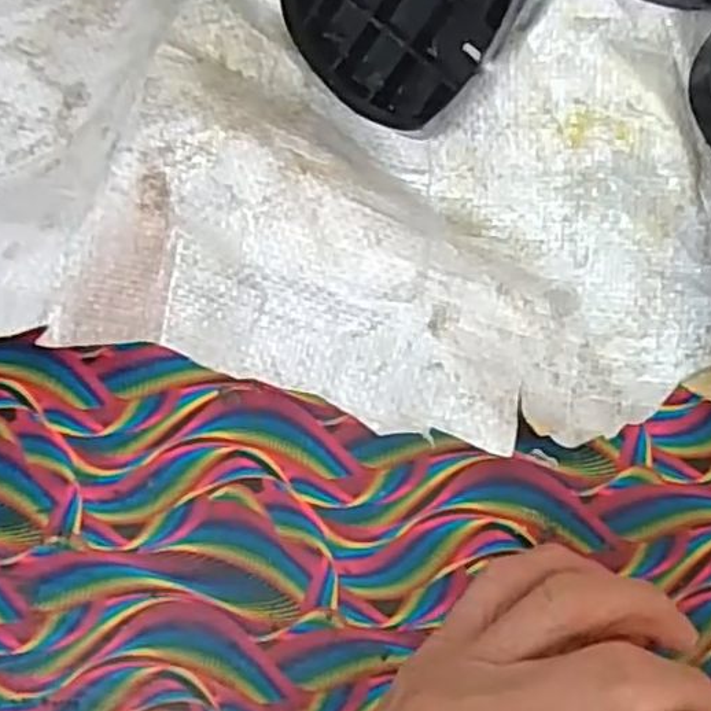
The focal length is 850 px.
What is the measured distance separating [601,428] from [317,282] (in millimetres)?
118

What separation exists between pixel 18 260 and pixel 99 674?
15.4 cm

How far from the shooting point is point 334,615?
1.034ft

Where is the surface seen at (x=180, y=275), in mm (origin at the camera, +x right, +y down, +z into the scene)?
(-68, -32, 340)

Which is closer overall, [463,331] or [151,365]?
[463,331]

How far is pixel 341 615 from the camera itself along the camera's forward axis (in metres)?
0.32

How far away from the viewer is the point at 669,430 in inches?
12.52

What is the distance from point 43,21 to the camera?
0.37 meters

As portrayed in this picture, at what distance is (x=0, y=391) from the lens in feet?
1.15

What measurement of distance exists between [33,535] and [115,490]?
0.03 metres

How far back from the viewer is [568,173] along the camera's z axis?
1.067ft

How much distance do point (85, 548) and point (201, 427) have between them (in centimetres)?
6.0

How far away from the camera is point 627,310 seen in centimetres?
32.4

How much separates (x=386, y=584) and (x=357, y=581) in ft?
0.04

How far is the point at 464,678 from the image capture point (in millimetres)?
221

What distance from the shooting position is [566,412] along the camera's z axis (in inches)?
12.17

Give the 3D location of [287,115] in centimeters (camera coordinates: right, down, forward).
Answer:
(-2.7, -9.8, 34.7)

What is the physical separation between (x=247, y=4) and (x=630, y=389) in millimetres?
234

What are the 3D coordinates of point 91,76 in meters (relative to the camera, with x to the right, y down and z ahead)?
(-0.113, -0.121, 0.374)
